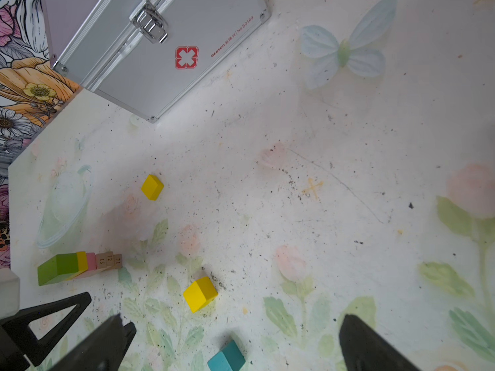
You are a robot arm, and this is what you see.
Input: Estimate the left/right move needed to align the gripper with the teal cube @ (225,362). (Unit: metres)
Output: left 0.006 metres
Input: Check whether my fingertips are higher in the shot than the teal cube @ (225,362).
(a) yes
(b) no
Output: a
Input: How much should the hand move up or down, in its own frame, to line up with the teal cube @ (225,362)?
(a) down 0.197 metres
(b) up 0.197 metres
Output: a
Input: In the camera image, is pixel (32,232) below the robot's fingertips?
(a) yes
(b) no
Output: b
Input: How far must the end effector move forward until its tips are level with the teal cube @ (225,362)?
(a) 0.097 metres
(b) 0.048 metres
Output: a
